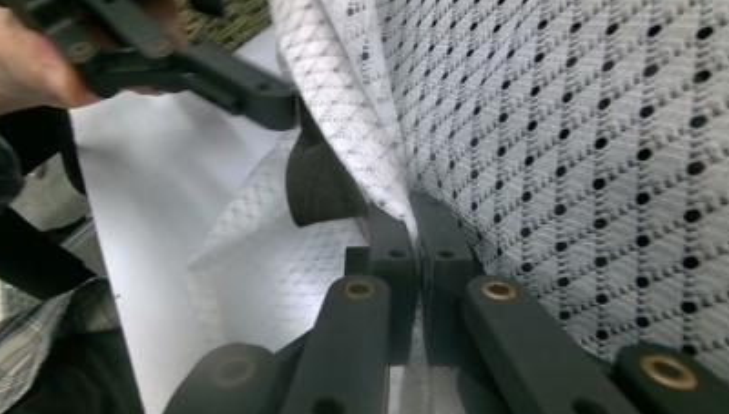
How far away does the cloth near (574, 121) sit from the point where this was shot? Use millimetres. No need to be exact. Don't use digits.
one hundred six millimetres
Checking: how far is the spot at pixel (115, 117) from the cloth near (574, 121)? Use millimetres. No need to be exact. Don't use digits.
three hundred sixteen millimetres
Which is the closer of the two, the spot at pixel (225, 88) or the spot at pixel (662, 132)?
the spot at pixel (662, 132)
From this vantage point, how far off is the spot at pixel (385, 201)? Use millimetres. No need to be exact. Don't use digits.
ninety-seven millimetres
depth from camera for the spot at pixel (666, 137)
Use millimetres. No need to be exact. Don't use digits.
ninety-two millimetres
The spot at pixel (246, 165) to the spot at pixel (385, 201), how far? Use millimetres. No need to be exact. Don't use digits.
one hundred forty-nine millimetres
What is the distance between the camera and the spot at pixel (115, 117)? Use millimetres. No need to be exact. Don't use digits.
three hundred millimetres
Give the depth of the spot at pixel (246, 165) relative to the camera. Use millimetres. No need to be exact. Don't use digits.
two hundred twenty-six millimetres
